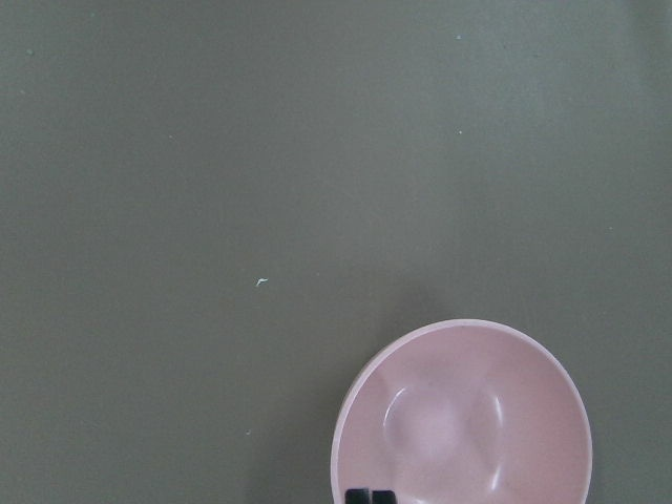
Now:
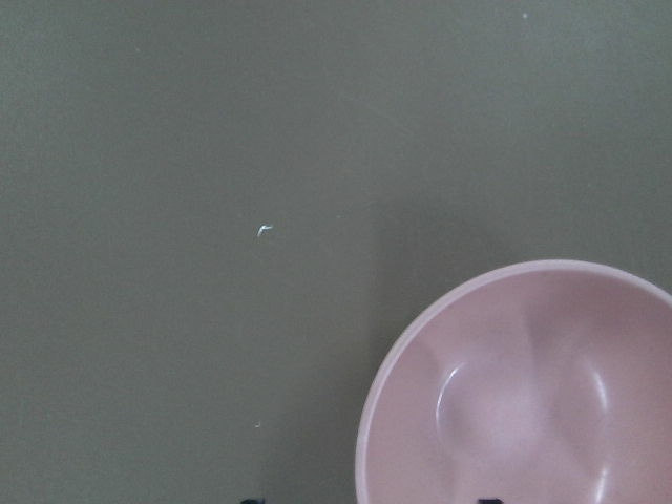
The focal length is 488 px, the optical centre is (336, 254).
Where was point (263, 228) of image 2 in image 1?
[260, 280]
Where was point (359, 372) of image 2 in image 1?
[327, 393]
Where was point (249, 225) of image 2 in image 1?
[250, 277]
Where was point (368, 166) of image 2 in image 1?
[341, 237]
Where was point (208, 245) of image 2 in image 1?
[216, 292]
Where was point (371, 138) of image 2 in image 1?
[344, 216]
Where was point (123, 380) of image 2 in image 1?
[143, 396]
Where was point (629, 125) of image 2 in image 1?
[529, 217]
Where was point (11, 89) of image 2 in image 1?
[62, 160]
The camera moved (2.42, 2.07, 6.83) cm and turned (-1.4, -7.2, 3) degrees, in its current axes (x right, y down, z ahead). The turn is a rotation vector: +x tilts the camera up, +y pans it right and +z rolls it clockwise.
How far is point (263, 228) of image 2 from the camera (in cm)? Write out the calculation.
Match in image 1: (260, 280)
Lens distortion: small
With the camera's turn undone = (260, 280) rotated by (1.4, 7.2, -3) degrees = (323, 270)
Parallax in x = 323 - 263 = 60 px
Pixels from centre = 323 - 336 = -13 px
Depth = (focal length · move right - pixels from centre · move ahead) / parallax = (488 · 2.42 - (-13) · 6.83) / 60 = (1180.96 - (-88.79)) / 60 = 1269.75 / 60 = 21.2 cm
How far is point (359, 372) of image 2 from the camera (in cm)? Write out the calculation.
Match in image 1: (327, 393)
Lens distortion: small
With the camera's turn undone = (327, 393) rotated by (1.4, 7.2, -3) degrees = (395, 380)
Parallax in x = 395 - 359 = 36 px
Pixels from centre = 395 - 336 = 59 px
Depth = (focal length · move right - pixels from centre · move ahead) / parallax = (488 · 2.42 - 59 · 6.83) / 36 = (1180.96 - 402.97) / 36 = 777.99 / 36 = 21.6 cm
